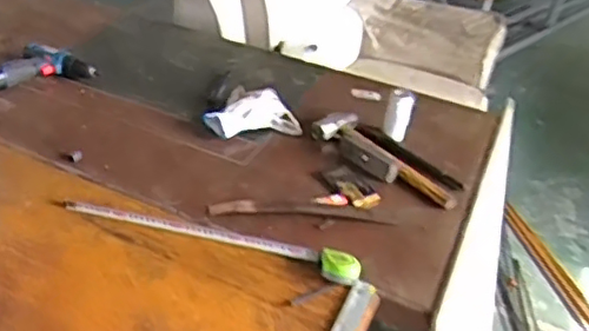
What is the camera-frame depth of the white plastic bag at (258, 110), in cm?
135.9
